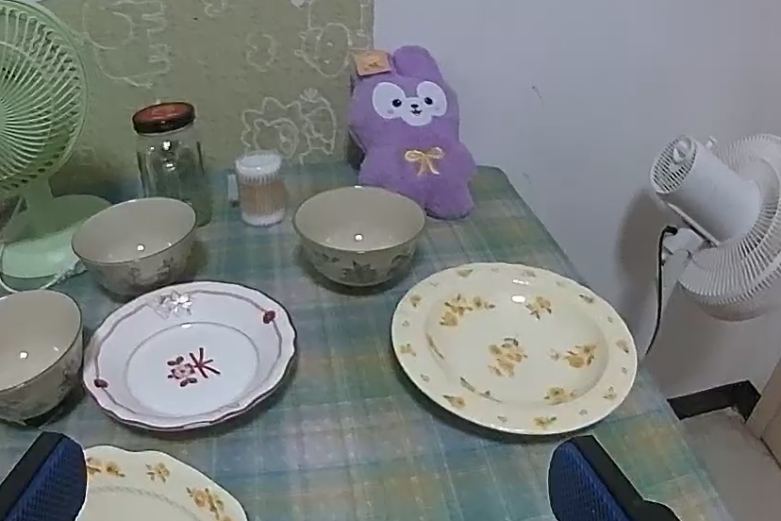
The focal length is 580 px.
Would a ruler show the purple plush toy as wider than 6 cm?
(1) Yes
(2) No
-> (1) Yes
Estimate the real-world distance between the white fan near column 752, row 202 and the round cream yellow-flower plate near column 510, row 346.
(1) 28.9 cm
(2) 49.5 cm
(3) 16.9 cm
(4) 9.9 cm
-> (2) 49.5 cm
Next: the round cream yellow-flower plate near column 510, row 346 or the white fan, which is closer to the camera?
(1) the round cream yellow-flower plate
(2) the white fan
-> (1) the round cream yellow-flower plate
